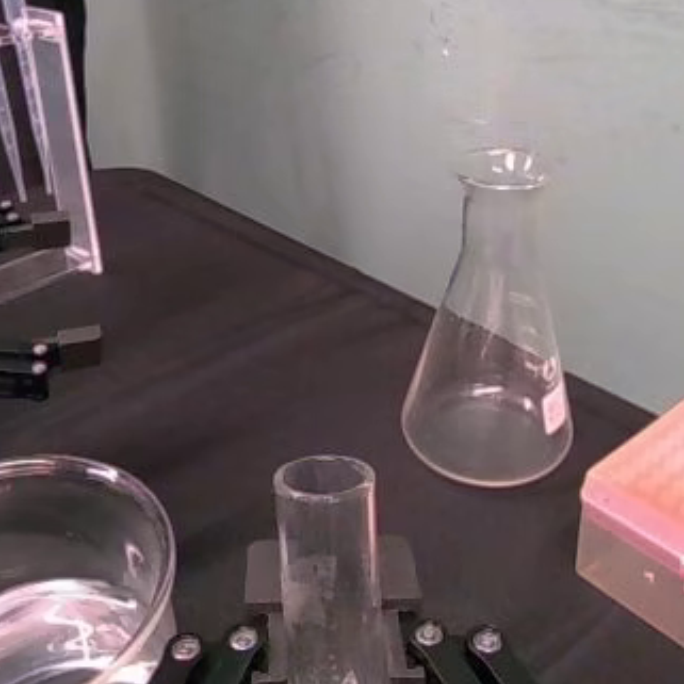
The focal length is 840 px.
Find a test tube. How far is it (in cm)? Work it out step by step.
Position in the image: (320, 653)
Opposite edges: (283, 598), (379, 593)
Size in pixels = √((379 - 283)² + (598 - 593)²) = 96 px
Physical size ≈ 1.7 cm
Depth = focal length × physical size / size in pixels = 840 × 1.7 / 96 = 14.9 cm
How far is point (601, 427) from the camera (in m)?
0.443
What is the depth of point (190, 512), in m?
0.409
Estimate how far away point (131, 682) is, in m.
0.198
